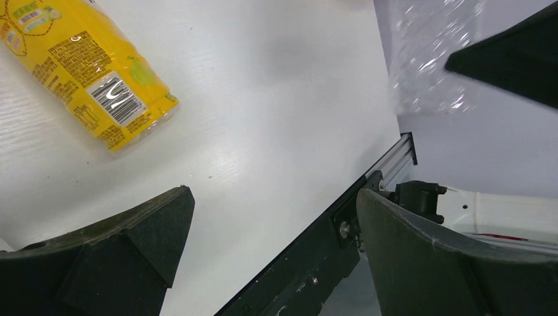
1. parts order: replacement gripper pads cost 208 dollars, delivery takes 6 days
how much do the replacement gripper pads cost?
the replacement gripper pads cost 208 dollars.
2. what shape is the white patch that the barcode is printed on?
roughly rectangular
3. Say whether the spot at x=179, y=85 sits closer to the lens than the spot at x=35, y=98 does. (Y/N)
N
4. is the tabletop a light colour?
yes, it's white
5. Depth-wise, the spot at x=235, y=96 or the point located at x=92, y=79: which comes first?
point located at x=92, y=79
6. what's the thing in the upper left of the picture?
a yellow printed package
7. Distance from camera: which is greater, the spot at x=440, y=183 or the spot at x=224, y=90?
spot at x=440, y=183
